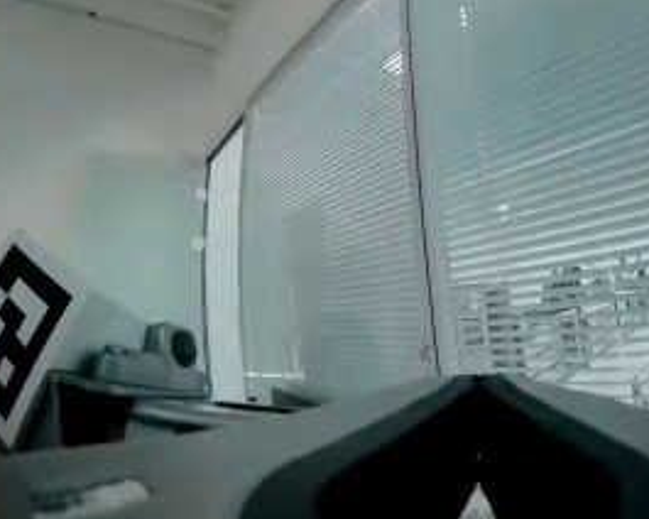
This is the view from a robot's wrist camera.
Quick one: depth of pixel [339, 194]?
The depth is 101.1 cm.

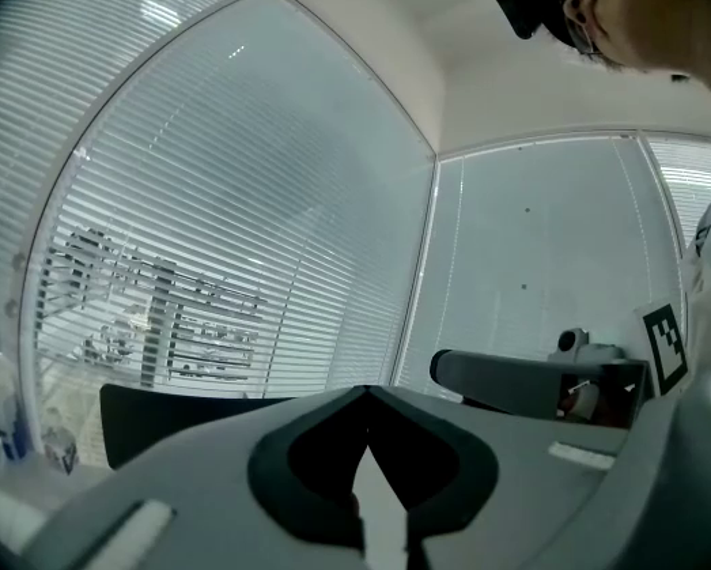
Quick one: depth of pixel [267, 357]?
The depth is 49.1 cm.

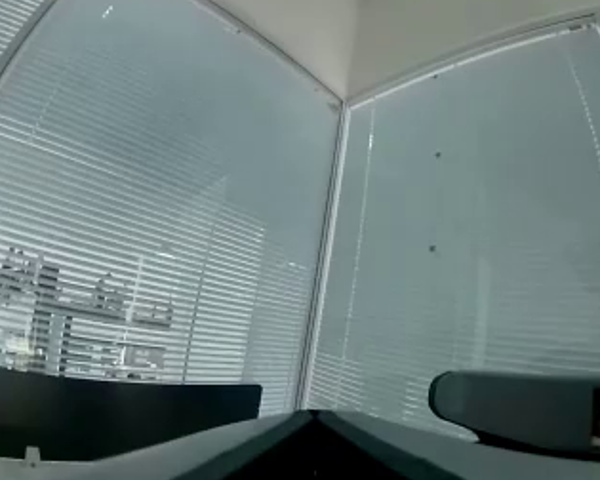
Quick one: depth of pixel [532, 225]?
The depth is 66.2 cm.

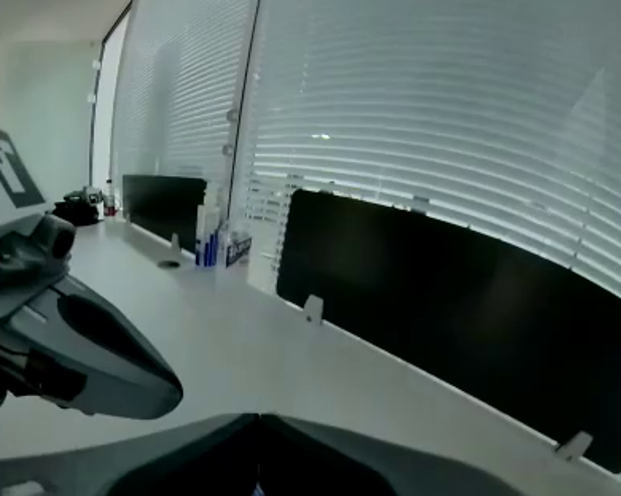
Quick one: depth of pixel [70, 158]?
The depth is 134.0 cm.

